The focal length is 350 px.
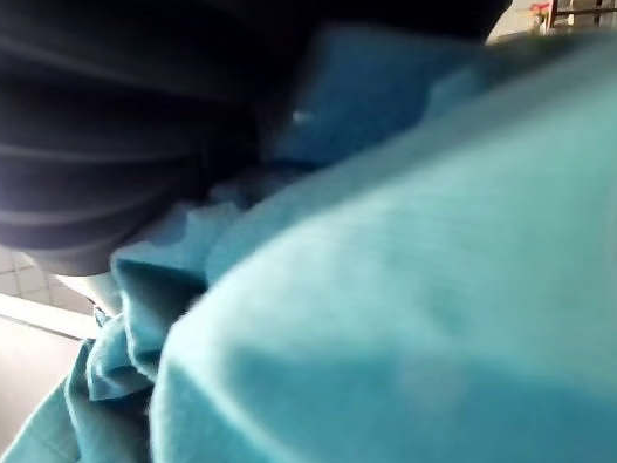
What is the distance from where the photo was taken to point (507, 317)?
4.3 centimetres

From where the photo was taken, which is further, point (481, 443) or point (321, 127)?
point (321, 127)

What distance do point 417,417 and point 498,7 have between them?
68 millimetres

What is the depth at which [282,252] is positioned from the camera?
2.23 inches

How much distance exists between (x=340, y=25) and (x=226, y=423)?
2.39 inches

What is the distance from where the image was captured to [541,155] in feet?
0.148

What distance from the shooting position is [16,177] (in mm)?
63

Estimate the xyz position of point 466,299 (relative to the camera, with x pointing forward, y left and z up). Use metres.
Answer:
(0.045, -0.021, -0.009)

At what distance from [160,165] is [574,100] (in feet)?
0.217

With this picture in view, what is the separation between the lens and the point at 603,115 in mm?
44

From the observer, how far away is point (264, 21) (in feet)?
0.173

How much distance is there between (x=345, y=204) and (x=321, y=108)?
0.055 feet

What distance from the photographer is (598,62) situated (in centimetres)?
4.8

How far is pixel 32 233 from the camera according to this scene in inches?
2.91

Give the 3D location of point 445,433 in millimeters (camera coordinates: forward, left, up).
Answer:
(43, -17, -25)

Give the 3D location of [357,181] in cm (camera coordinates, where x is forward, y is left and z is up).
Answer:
(5.6, -0.8, 0.8)

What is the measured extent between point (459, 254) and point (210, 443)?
0.045 meters

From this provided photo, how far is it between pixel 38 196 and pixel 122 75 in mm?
31

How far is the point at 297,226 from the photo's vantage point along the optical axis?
5.8cm
